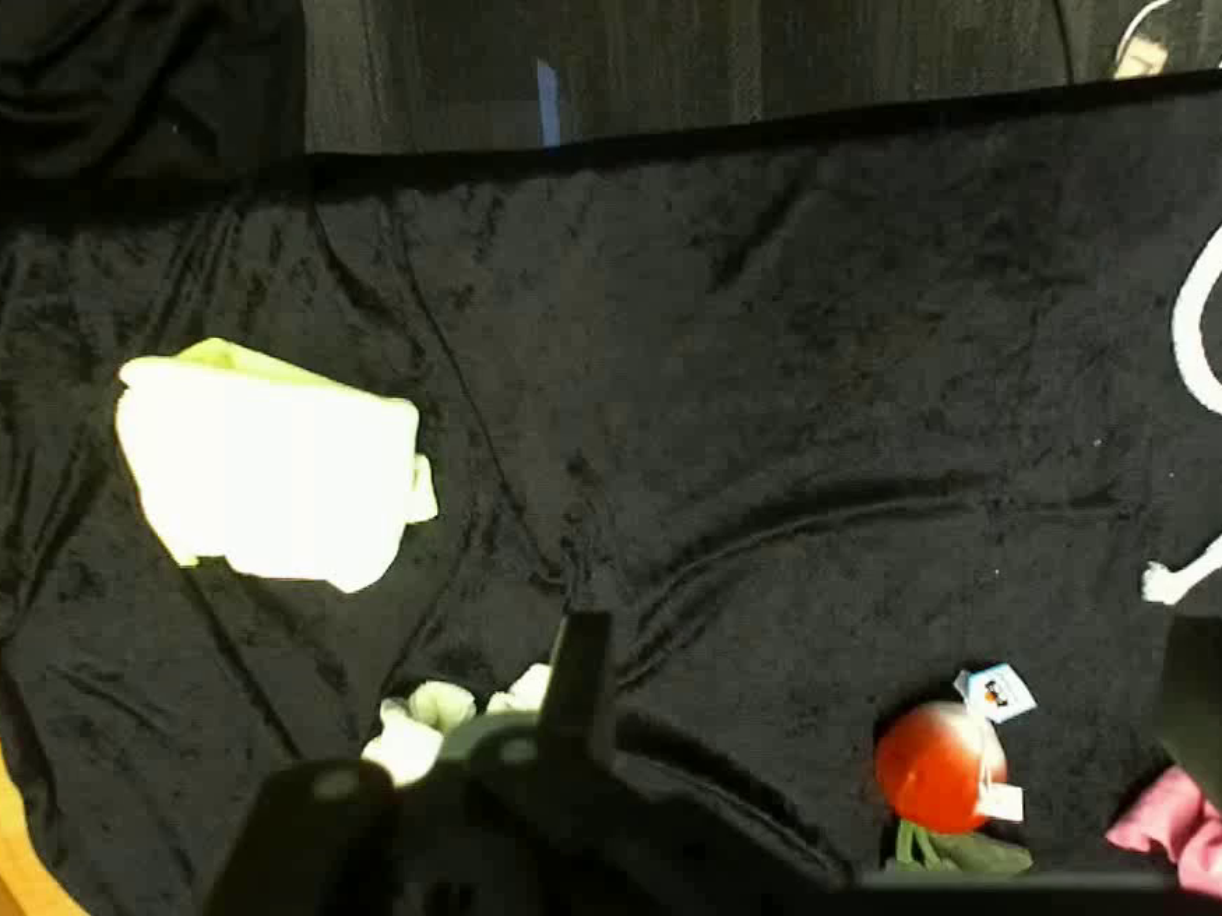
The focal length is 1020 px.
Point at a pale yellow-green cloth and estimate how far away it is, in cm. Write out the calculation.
Position in the image: (270, 468)
Opposite edges: (118, 439), (434, 490)
Span in the image = √((434 - 118)² + (490 - 439)²) = 320 px
Physical span ≈ 17.0 cm
Depth = focal length · physical span / span in the image = 1020 · 17.0 / 320 = 54.2 cm
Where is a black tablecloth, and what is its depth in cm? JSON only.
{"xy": [848, 349], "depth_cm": 58.5}
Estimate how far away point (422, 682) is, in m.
0.643
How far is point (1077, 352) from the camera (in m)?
0.592
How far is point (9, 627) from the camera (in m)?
0.607
